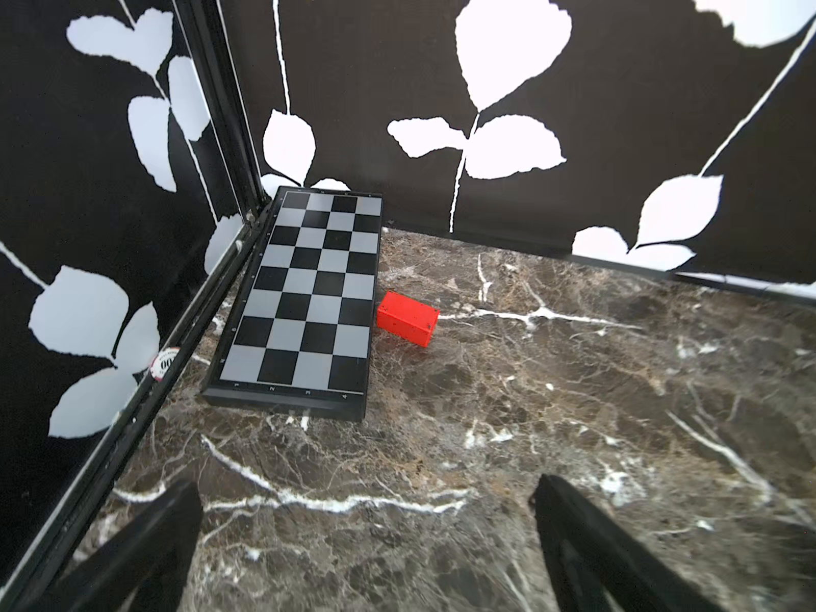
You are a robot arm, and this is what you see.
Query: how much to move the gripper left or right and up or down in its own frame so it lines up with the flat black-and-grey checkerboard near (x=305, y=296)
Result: To line the gripper up with the flat black-and-grey checkerboard near (x=305, y=296) in its own frame, it should move 6.0 cm left and 7.2 cm down.
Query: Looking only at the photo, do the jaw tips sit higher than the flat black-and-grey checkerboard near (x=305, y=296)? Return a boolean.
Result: False.
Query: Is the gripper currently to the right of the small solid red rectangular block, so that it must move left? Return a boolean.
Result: False
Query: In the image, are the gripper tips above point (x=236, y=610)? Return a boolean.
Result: True.
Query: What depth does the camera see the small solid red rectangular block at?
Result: I'd say 34.3 cm.
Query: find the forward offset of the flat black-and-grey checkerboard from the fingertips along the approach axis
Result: Approximately 25.6 cm.
